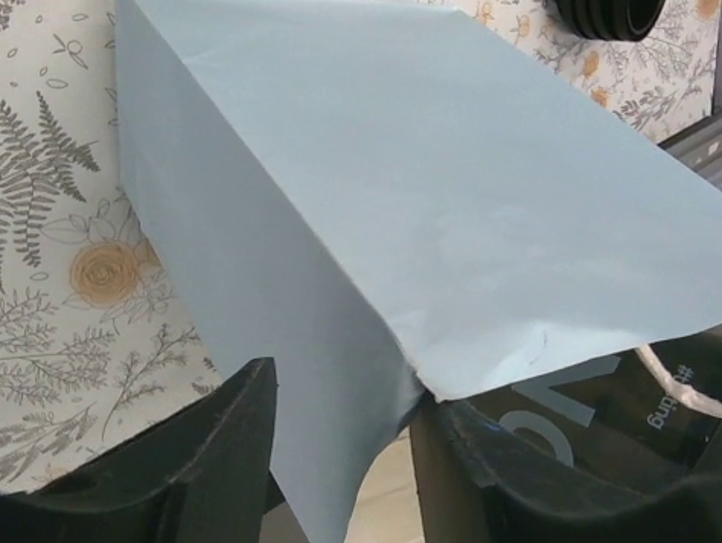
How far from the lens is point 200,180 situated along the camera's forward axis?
0.231 metres

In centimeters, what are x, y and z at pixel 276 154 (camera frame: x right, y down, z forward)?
(-2.7, -3.6, 18.9)

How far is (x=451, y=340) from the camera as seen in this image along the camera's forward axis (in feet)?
0.452

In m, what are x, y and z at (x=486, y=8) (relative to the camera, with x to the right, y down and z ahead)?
(0.093, -0.195, 0.454)

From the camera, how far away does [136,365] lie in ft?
1.255

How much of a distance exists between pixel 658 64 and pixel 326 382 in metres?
0.570

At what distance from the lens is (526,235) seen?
17.9cm

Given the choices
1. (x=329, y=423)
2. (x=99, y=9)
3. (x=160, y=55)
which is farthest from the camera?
(x=99, y=9)

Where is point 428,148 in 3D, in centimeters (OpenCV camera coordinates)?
(2.4, -4.3, 21.2)

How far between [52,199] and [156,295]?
8.5 centimetres

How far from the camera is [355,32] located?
0.298 m

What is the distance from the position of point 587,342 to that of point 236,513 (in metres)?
0.093

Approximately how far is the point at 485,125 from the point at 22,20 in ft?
0.767

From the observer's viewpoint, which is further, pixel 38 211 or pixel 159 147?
pixel 38 211

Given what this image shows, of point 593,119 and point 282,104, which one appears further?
point 593,119

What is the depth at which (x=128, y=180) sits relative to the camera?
0.326 meters

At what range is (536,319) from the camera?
0.494ft

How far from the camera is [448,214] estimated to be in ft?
0.591

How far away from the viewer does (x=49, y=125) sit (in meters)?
0.315

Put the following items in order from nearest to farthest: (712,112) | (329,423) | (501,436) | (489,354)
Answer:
1. (501,436)
2. (489,354)
3. (329,423)
4. (712,112)

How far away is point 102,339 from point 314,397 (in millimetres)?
247

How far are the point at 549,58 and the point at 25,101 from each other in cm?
39.5
